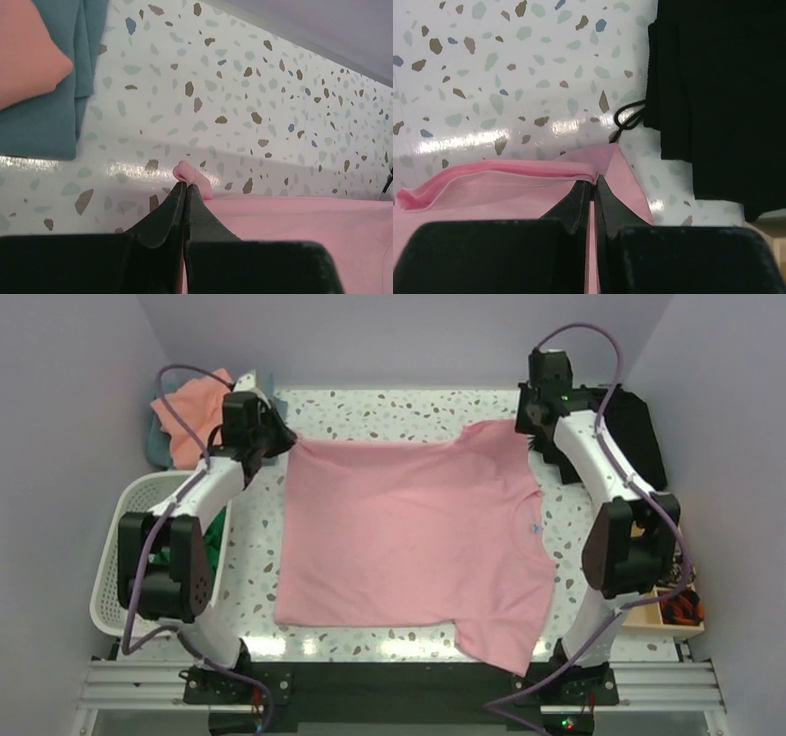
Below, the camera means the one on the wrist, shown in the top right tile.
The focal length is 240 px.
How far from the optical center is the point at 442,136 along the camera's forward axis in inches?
11.59

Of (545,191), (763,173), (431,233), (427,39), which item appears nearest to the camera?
(431,233)

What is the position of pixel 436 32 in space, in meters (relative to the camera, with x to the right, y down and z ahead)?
(-0.188, -0.141, 0.284)

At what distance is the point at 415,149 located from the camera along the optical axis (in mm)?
295

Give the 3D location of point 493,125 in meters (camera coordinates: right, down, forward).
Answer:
(-0.124, -0.031, 0.295)

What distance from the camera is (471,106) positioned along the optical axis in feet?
0.959

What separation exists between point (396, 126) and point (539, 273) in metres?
0.353

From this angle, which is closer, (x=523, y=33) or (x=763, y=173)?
(x=763, y=173)

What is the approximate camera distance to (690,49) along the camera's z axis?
235 mm

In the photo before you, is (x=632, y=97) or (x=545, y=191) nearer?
(x=545, y=191)

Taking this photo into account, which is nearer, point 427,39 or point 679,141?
point 679,141

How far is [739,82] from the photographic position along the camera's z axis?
0.237m

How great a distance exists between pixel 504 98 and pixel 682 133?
0.690 ft

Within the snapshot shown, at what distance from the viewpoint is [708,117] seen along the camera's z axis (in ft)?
0.774

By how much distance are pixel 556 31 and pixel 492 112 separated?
0.125 metres

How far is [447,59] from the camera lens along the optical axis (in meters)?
0.287

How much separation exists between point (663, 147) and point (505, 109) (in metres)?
0.192

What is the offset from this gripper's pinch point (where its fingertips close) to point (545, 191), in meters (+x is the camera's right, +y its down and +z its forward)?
(-0.041, 0.018, 0.063)

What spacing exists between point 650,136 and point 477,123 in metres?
0.213

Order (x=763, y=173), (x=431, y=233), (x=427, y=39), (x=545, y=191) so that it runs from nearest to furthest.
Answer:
1. (x=431, y=233)
2. (x=545, y=191)
3. (x=763, y=173)
4. (x=427, y=39)

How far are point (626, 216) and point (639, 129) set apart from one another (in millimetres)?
225

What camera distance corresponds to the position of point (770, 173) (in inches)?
9.72

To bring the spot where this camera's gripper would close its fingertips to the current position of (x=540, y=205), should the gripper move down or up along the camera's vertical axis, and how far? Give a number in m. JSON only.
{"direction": "down", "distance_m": 0.032}

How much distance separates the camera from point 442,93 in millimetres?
290

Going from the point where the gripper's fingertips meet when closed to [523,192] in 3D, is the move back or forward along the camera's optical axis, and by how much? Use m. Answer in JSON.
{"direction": "forward", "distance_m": 0.069}

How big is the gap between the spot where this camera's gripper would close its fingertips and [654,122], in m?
0.151

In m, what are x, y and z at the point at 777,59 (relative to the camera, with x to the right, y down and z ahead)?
(0.181, -0.091, 0.236)
